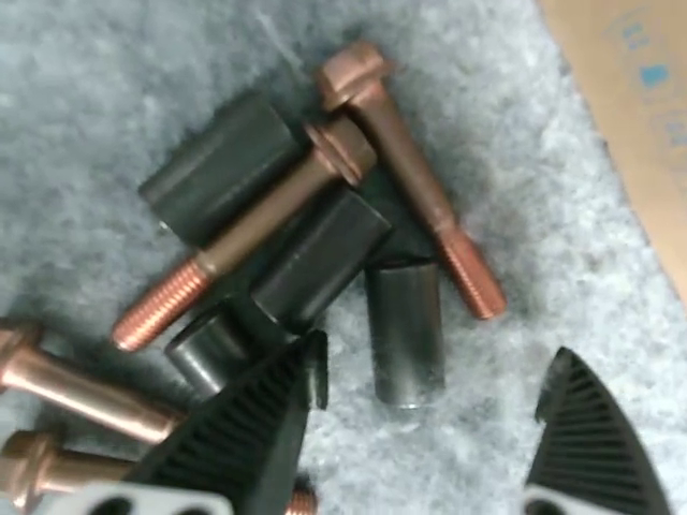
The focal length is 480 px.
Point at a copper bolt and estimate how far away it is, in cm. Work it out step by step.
Pixel: (341, 152)
Edge pixels: (122, 316), (362, 133)
Span in pixels = √((362 - 122)² + (316 - 133)²) = 302 px
Real span ≈ 6.9 cm
Depth = focal length · real span / span in pixels = 480 · 6.9 / 302 = 11.0 cm
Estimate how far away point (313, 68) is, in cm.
11.0
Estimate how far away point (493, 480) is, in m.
0.134
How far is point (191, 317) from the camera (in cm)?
11.9
